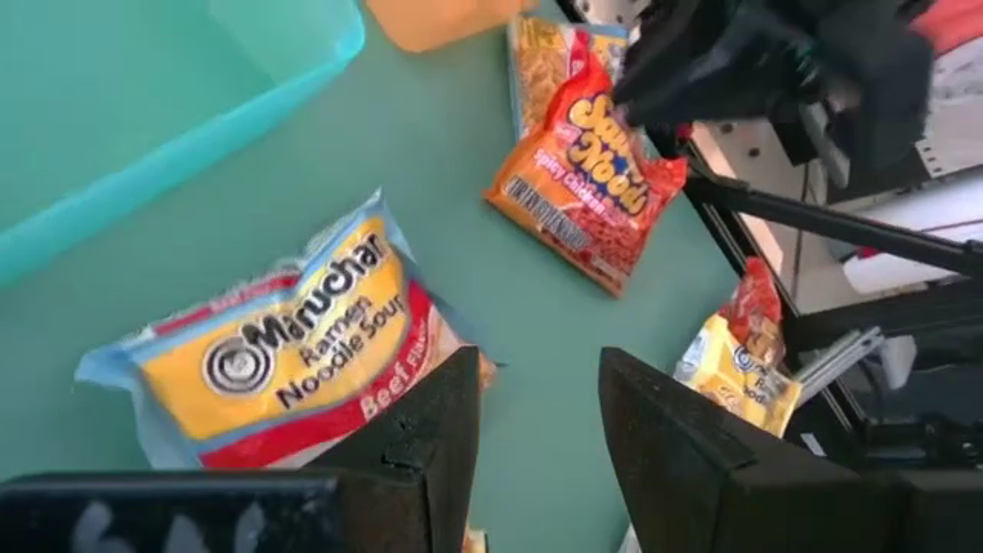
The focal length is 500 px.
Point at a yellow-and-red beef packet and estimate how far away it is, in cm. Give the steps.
Position in the image: (277, 346)
Endpoints: (140, 440), (423, 283)
Apparent size = √((423 − 140)² + (440 − 283)²) = 324 px
Physical size ≈ 12.4 cm
Distance from the camera = focal length × physical size ÷ apparent size = 500 × 12.4 ÷ 324 = 19.1 cm
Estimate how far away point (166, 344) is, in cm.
16.5
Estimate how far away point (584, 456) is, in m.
0.333
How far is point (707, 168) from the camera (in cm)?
53.0
